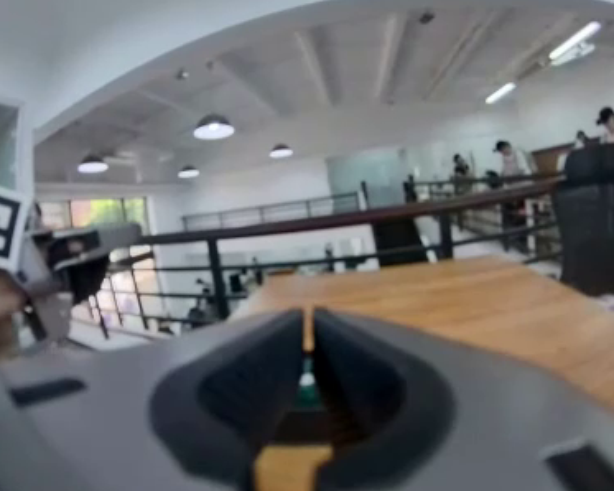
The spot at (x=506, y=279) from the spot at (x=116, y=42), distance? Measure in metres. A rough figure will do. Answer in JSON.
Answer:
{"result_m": 2.74}
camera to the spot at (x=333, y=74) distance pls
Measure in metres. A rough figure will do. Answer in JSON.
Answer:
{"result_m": 4.54}
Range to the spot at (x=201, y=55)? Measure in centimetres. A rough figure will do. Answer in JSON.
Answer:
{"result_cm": 126}
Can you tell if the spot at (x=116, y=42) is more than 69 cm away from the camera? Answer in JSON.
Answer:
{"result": true}
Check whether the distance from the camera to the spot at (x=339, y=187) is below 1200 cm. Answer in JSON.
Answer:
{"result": true}
